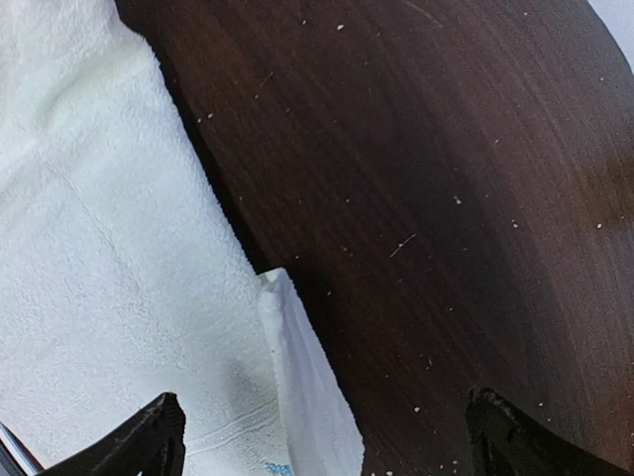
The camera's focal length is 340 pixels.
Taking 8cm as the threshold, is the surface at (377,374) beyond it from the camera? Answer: Yes.
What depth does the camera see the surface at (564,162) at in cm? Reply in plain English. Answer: The camera is 20.6cm from the surface at (564,162).
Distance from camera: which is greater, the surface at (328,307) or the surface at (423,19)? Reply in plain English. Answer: The surface at (423,19) is further.
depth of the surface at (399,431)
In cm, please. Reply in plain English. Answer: Roughly 15.6cm.
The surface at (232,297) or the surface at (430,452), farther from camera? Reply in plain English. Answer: It's the surface at (430,452).
